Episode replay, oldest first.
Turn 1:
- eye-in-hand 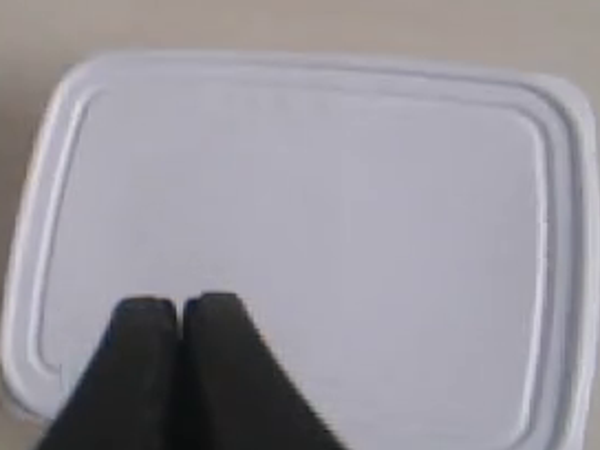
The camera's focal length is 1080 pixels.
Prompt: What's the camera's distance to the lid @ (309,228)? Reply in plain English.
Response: 14.0 inches from the camera.

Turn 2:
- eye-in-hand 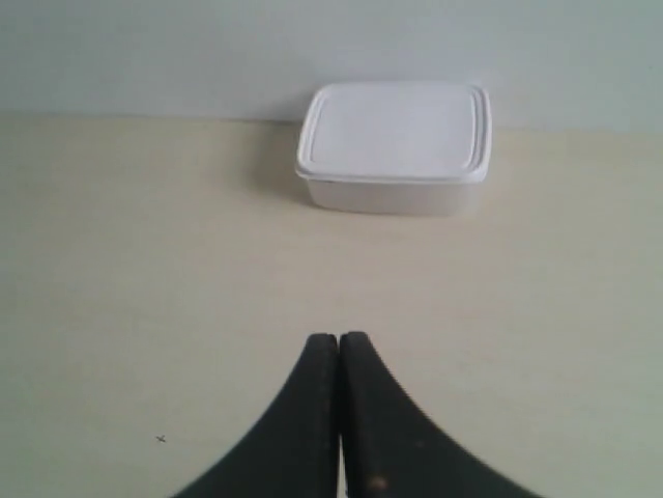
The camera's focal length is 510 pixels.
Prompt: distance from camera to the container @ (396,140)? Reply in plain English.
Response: Maybe 20.0 inches.

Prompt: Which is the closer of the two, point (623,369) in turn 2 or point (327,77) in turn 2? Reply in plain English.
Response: It's point (623,369) in turn 2.

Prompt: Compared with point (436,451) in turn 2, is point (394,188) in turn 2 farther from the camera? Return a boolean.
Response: True

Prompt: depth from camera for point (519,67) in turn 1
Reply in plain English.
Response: Maybe 16.8 inches.

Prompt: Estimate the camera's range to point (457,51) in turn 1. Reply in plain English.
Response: It's about 17.1 inches away.

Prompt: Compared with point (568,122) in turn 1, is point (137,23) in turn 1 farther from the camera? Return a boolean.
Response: True

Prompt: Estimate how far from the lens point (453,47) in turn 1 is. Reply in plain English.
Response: It's about 17.1 inches away.

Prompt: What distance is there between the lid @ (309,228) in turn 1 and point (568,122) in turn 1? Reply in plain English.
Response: Around 3.5 inches, point to point.

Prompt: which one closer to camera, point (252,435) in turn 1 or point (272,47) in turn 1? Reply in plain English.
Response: It's point (252,435) in turn 1.

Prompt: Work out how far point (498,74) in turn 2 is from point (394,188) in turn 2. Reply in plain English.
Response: Roughly 6.3 inches in a straight line.

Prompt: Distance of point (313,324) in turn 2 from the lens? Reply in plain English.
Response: I'd say 18.9 inches.

